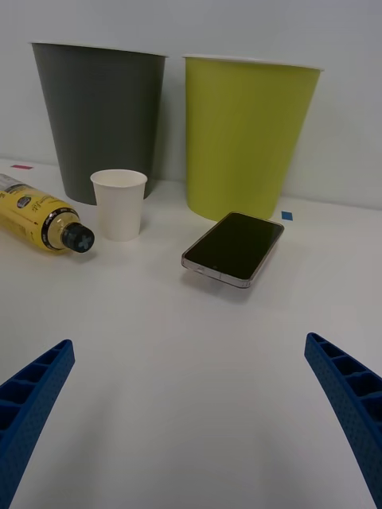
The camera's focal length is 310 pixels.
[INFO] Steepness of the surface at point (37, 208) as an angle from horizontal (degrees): 32°
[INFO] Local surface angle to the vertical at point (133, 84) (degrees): 9°
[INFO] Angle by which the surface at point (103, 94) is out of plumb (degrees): 8°
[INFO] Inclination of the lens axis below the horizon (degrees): 31°
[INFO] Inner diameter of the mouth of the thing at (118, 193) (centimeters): 6.6 cm
